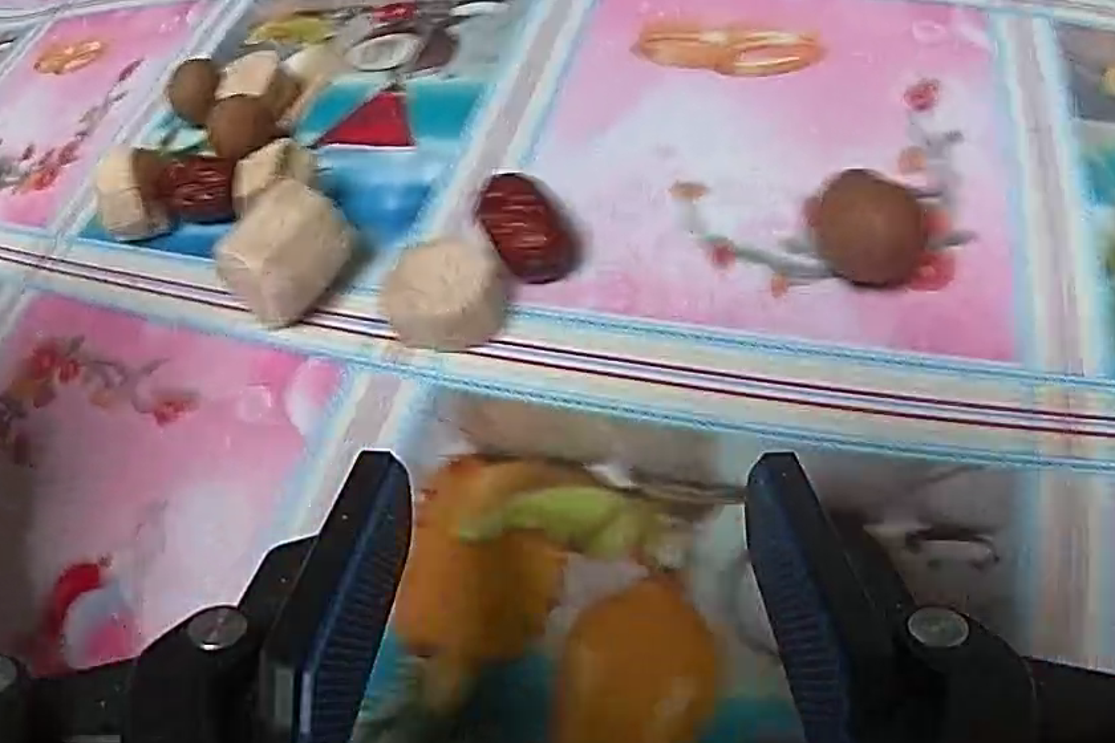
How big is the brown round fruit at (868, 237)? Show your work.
Actual span ≈ 2.4 cm
Endpoints: (868, 170), (868, 285)
Apparent span = 285 - 170 = 115 px
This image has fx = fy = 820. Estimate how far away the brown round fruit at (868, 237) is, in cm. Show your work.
Depth = focal length × actual span / apparent span = 820 × 2.4 / 115 = 17.1 cm
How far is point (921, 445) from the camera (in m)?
0.146
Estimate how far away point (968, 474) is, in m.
0.140
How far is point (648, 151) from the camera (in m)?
0.208
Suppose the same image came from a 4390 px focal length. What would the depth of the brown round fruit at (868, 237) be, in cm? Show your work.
Depth = focal length × actual span / apparent span = 4390 × 2.4 / 115 = 91.6 cm
